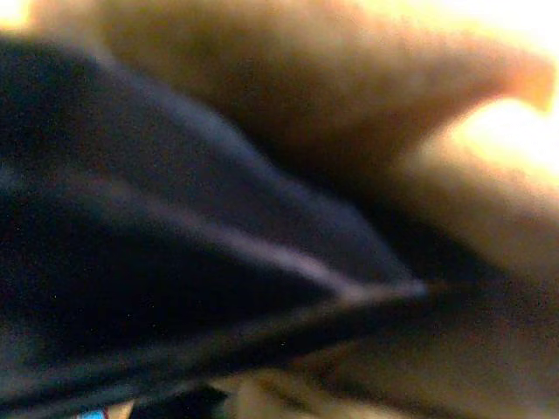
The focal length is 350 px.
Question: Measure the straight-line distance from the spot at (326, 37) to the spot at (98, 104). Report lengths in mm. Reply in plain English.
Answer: approx 35 millimeters

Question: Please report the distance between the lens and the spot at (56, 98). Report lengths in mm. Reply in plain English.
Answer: Around 48 millimeters.

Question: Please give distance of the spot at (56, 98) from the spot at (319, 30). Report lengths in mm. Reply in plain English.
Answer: Close to 39 millimeters.

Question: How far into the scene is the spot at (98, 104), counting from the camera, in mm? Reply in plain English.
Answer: Somewhere near 48 millimeters.

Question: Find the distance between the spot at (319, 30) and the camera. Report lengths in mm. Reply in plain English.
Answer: The spot at (319, 30) sits about 55 millimeters away.

